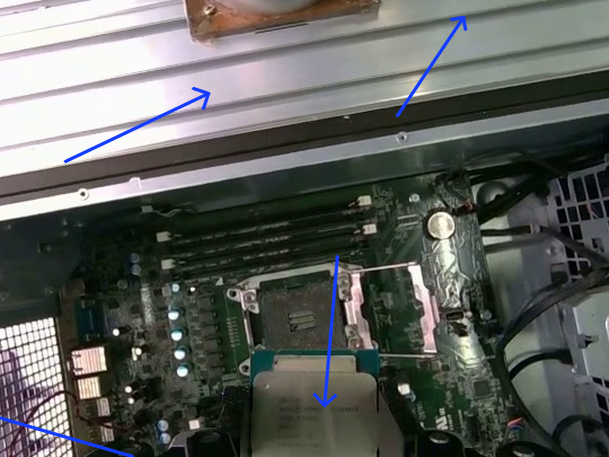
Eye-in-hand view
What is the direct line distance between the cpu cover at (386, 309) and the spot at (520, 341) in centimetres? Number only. 10.9
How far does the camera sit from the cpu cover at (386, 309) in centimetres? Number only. 33.3
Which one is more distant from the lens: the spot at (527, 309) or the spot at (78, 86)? spot at (78, 86)
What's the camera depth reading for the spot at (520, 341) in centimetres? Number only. 34.7
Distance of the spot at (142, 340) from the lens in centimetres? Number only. 32.8
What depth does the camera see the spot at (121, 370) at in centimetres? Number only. 32.5
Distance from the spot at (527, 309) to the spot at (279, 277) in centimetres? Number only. 16.7
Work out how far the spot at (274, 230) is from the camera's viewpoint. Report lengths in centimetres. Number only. 33.3
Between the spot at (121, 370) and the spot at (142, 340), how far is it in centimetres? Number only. 2.7
